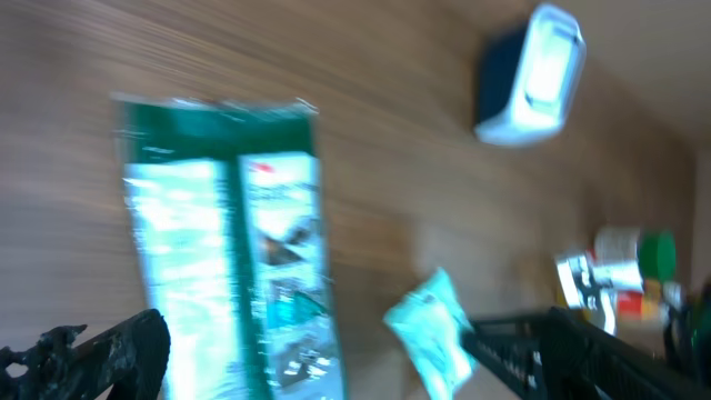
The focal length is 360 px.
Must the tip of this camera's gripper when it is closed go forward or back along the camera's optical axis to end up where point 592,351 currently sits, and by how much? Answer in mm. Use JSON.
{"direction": "back", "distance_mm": 22}

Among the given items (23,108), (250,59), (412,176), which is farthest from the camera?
(412,176)

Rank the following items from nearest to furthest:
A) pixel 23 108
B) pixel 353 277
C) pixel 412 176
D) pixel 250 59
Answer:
pixel 23 108 < pixel 250 59 < pixel 353 277 < pixel 412 176

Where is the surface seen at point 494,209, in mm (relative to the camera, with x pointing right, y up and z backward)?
(167, -10, -431)

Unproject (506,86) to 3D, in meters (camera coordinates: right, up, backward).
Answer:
(0.157, 0.120, -0.375)

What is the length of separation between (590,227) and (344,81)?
455 mm

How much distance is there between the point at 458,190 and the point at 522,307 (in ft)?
0.604

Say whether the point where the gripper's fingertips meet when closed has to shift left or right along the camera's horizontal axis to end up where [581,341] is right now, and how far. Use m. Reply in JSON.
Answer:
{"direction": "right", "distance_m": 0.050}

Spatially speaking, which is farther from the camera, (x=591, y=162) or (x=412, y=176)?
(x=591, y=162)

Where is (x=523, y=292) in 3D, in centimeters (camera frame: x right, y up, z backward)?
(21.4, -11.6, -45.5)

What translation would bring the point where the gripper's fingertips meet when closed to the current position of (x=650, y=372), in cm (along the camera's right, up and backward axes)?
(5.5, 0.2, 3.0)

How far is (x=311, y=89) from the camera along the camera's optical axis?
31.0 cm

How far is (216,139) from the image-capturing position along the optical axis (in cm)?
25.7

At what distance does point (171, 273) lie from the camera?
0.779ft

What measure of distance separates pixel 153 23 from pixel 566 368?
0.299m

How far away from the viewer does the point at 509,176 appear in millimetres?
447

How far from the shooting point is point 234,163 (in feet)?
0.857

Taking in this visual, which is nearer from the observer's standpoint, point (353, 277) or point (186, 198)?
point (186, 198)

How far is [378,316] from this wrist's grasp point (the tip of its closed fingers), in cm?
25.6

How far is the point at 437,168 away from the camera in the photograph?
1.259 ft

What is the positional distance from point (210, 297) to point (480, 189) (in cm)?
30.9

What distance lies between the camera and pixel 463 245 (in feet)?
1.317

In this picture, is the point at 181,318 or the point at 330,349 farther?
the point at 330,349

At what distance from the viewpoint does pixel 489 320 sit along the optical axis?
35.3cm

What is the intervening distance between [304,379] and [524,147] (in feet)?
1.250

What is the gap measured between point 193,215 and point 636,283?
1.843 feet

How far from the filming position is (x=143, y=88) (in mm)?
244
